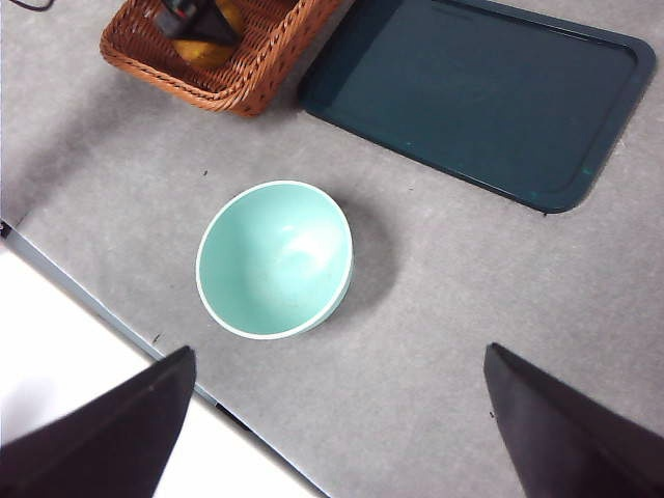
Prompt: Does the extended centerline of the gripper come within 4.8 cm of the bowl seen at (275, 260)? (yes/no)
Response: no

Prompt: Measure the sideways offset of the plate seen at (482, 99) from the jaws. Report lengths in centimeters. A rough figure will do.
Response: right: 12 cm

